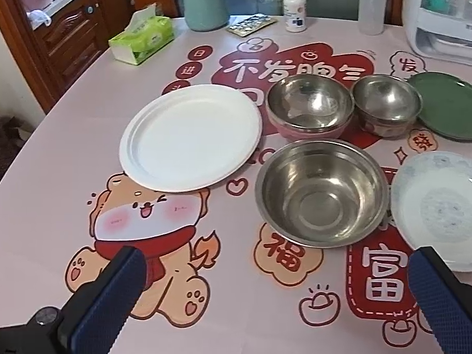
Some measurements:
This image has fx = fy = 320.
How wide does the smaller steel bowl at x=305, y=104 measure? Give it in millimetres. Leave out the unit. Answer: 121
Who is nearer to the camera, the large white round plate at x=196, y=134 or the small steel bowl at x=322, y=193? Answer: small steel bowl
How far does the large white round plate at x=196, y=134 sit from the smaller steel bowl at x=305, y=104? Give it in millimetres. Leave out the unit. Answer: 178
